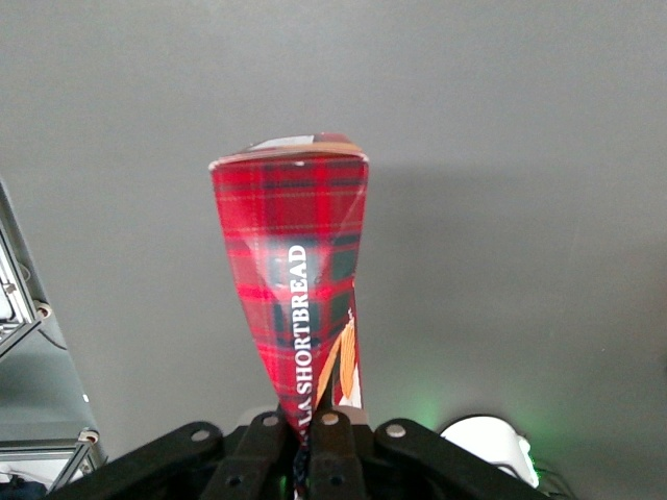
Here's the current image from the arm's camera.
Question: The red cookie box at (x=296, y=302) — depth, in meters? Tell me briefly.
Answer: Roughly 0.108 meters from the viewpoint.

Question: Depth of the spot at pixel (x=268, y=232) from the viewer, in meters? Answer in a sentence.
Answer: Its depth is about 0.104 meters.

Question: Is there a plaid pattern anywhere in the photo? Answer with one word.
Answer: Yes

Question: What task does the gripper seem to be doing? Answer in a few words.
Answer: Holding a packaged food item

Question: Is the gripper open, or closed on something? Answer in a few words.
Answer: Closed on an object

